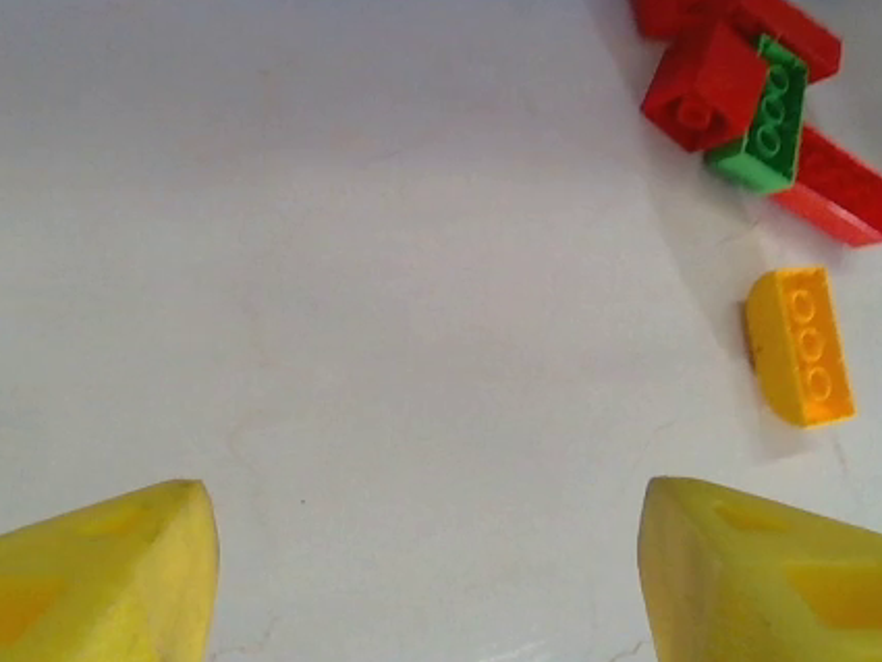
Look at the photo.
If the gripper was sweeping rightward in the camera view to line up with the green lego at [760, 160] and stopped now, which describes its error, overshot or stopped short?
stopped short
To get rid of the orange-yellow plastic lego brick at [789, 310] with a single half-width crop, which side should I cut away, right or left?
right
